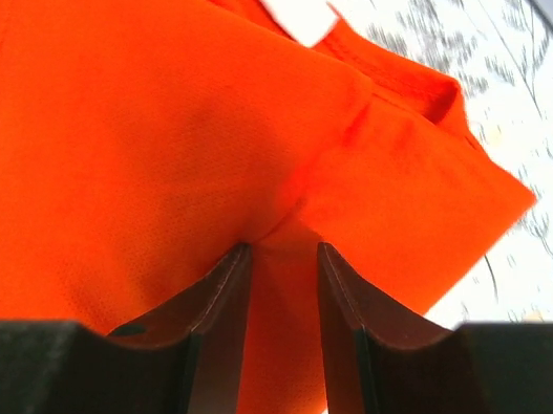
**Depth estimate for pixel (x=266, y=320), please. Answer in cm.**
Around 14.5cm

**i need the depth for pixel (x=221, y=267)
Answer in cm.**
Around 11.6cm

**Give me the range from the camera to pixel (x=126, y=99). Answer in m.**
Around 0.133m

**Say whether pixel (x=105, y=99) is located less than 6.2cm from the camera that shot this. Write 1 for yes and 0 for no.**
0

